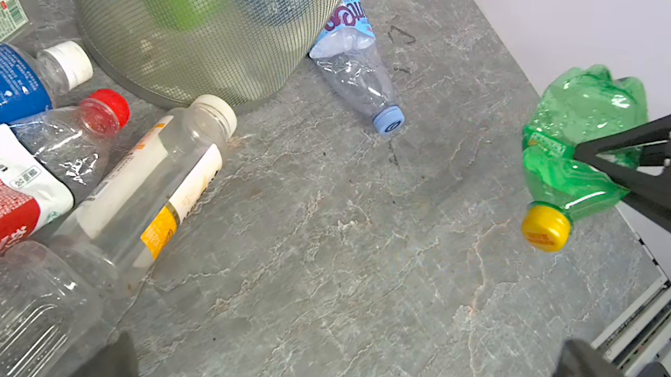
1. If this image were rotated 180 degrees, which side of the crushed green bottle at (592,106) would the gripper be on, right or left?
Right
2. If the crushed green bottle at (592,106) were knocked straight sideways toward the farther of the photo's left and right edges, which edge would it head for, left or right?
Left
